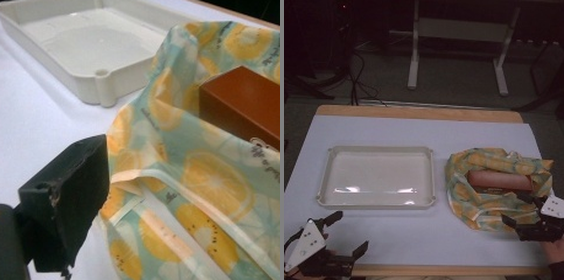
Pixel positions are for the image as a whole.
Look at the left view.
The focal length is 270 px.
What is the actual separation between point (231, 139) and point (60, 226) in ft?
0.296

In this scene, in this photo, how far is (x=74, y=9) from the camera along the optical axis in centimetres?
52.4

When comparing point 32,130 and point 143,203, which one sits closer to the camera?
point 143,203

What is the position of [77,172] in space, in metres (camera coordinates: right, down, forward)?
(-0.016, 0.009, 0.076)

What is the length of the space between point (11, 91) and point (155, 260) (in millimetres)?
266

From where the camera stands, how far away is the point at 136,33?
440mm

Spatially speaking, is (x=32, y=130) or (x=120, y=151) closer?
(x=120, y=151)

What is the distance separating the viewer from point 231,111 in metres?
0.182

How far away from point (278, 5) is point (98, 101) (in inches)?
62.40

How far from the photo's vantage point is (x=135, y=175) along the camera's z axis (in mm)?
183

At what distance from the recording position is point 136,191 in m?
0.190

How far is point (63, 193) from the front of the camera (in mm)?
69

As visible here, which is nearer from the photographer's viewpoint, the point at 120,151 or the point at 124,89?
the point at 120,151

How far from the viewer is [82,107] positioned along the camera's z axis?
0.967 feet

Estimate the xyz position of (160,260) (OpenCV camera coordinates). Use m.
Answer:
(0.012, 0.069, 0.152)

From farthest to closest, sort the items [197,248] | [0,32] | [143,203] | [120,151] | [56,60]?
[0,32]
[56,60]
[120,151]
[143,203]
[197,248]

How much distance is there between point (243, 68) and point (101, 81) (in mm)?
134

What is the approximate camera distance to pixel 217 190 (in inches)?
6.33

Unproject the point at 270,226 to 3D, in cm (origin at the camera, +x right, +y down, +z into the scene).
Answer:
(7.1, 4.7, 13.6)

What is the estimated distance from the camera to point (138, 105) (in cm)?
23.0

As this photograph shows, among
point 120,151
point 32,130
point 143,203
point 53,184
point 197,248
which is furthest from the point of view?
point 32,130

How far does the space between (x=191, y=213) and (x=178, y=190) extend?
0.016 m

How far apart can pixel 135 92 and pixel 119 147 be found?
3.91 inches
